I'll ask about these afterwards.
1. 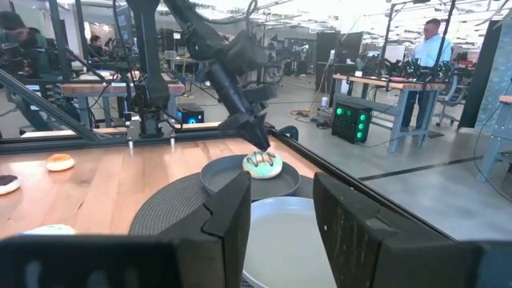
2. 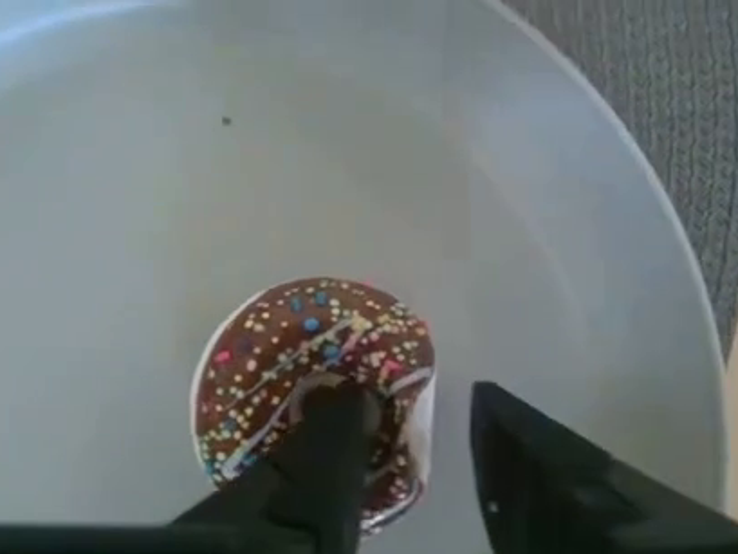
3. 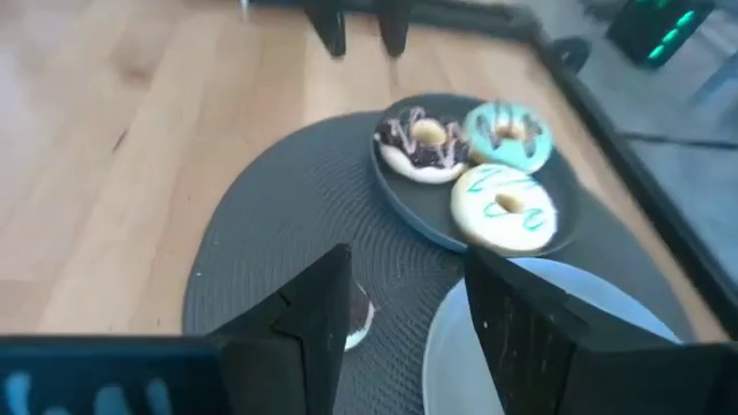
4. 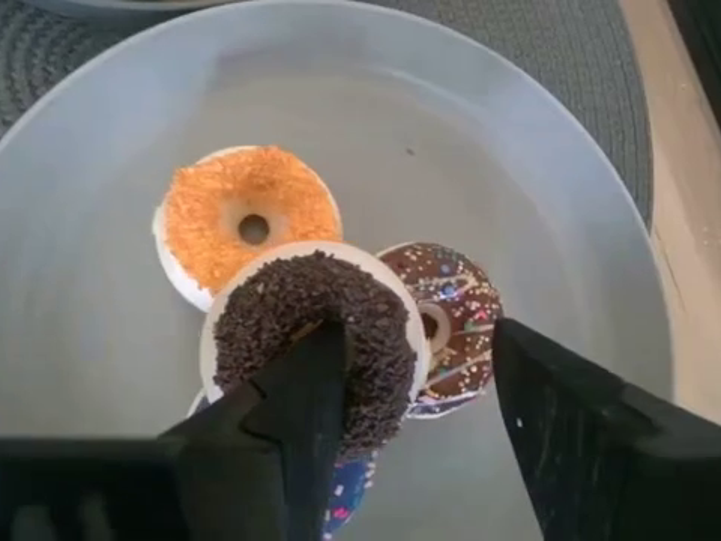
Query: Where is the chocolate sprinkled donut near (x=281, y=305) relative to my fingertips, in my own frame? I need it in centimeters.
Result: left: 2.8 / up: 1.4 / back: 0.7
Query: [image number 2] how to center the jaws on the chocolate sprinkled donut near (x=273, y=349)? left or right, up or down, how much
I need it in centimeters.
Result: left: 2.4 / up: 1.7
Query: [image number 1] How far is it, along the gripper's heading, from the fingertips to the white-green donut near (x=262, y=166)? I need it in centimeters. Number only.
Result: 37.9
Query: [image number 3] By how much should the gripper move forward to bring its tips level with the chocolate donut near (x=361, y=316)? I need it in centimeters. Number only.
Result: 9.9
